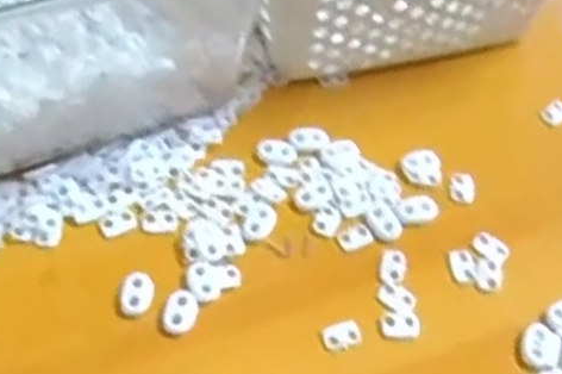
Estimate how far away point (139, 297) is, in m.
0.449
